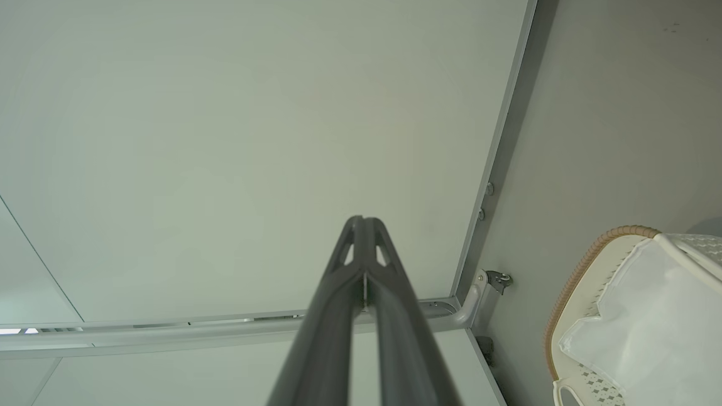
| farther item, pixel [493, 170] vs pixel [43, 126] | Pixel [493, 170] |
| pixel [100, 91] depth (from camera) | 58.8 centimetres |
| range to pixel [18, 163] | 63.1 centimetres |
| shallower of pixel [504, 326] and pixel [264, 85] | Pixel [264, 85] |
| distance from pixel [43, 126] to pixel [18, 163] | 12.1 centimetres |
| camera range to pixel [289, 123] | 68.1 centimetres |
| pixel [504, 326] distance from pixel [264, 85] | 87.5 centimetres |
